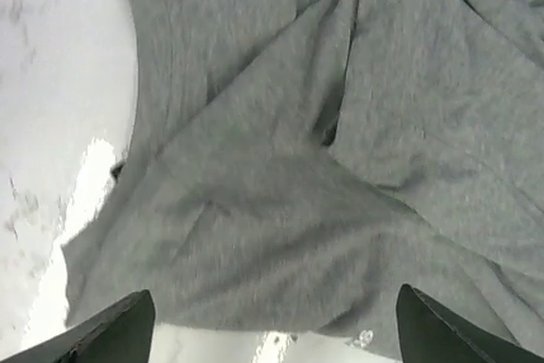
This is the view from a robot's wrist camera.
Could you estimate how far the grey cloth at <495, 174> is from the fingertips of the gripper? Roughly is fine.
25 centimeters
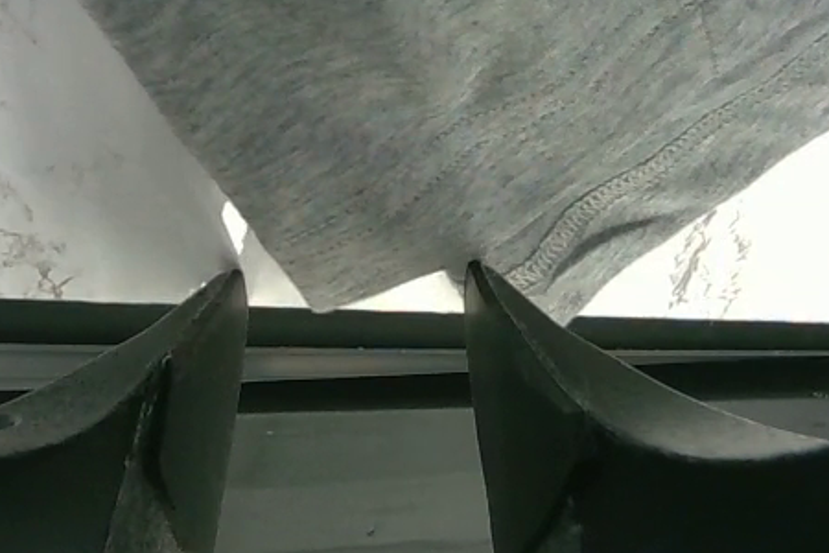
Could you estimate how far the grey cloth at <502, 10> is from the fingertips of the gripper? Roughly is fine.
6 centimeters
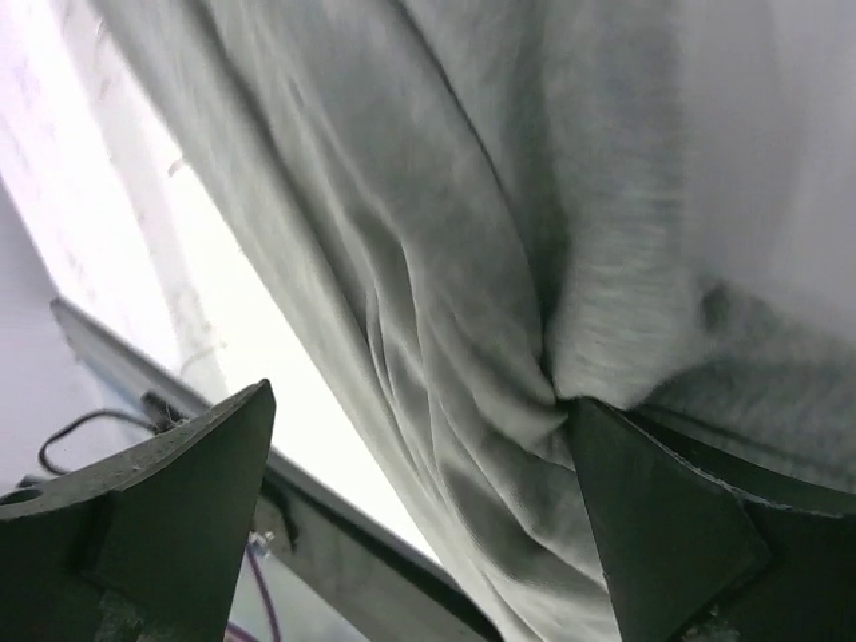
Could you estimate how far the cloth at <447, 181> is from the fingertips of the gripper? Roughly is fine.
6 centimeters
